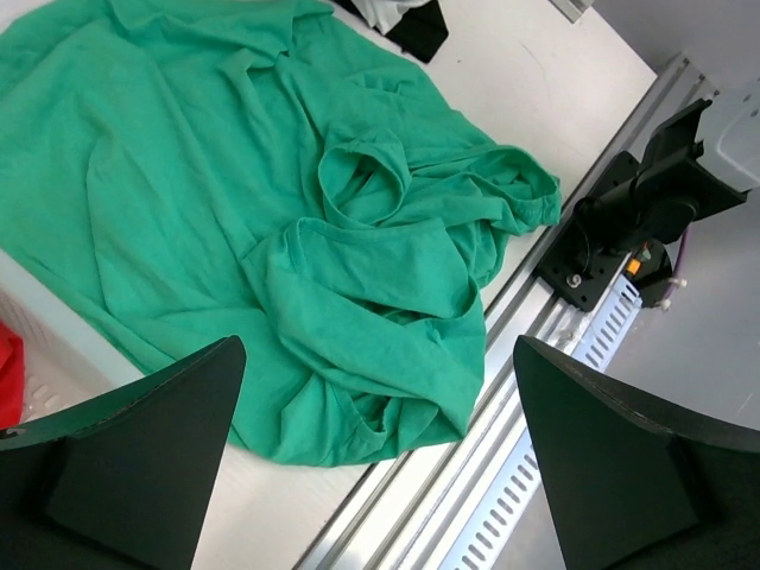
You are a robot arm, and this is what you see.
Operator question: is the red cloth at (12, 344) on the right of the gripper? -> no
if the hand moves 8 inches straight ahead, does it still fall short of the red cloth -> no
